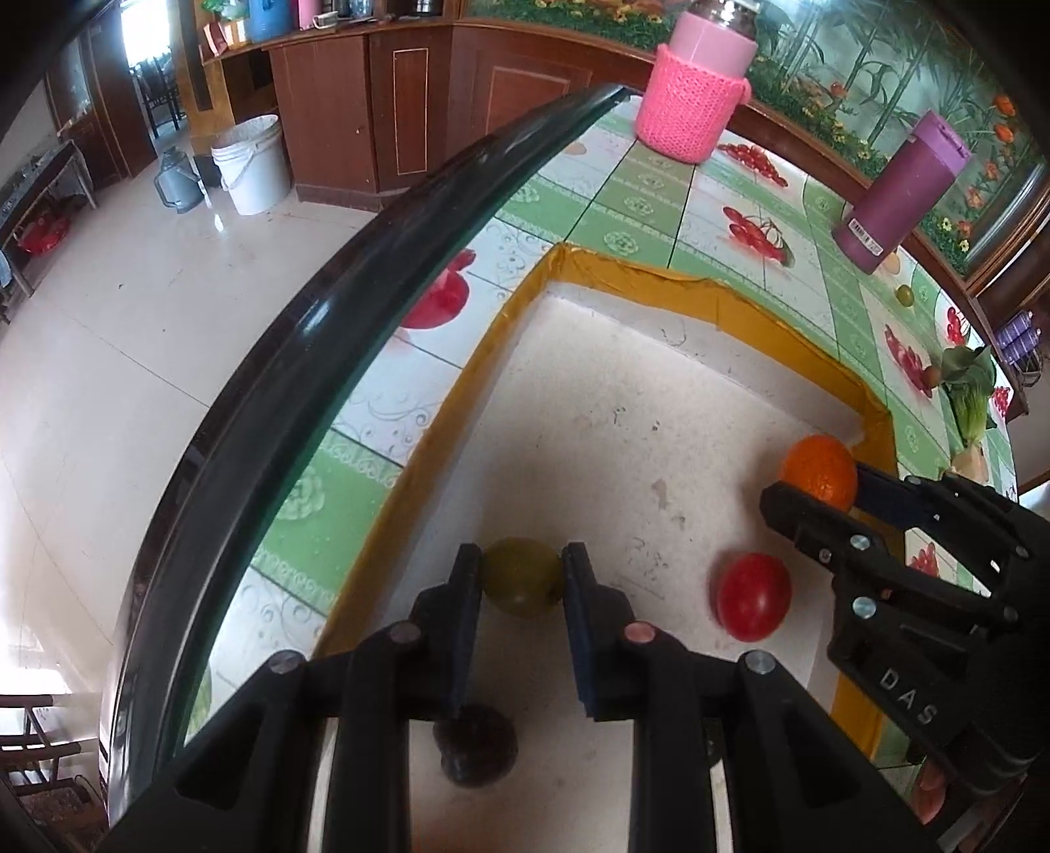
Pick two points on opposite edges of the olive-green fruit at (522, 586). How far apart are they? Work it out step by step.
Real size ≈ 2.3 cm
Edge pixels: (522, 538), (522, 617)
Size in pixels = 617 − 538 = 79 px
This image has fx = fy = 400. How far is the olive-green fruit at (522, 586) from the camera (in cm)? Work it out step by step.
Depth = focal length × real size ÷ size in pixels = 400 × 2.3 ÷ 79 = 11.6 cm
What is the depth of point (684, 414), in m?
0.162
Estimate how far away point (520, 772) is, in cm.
10.4
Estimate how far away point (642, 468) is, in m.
0.150
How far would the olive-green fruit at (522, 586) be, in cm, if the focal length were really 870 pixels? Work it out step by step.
Depth = focal length × real size ÷ size in pixels = 870 × 2.3 ÷ 79 = 25.3 cm
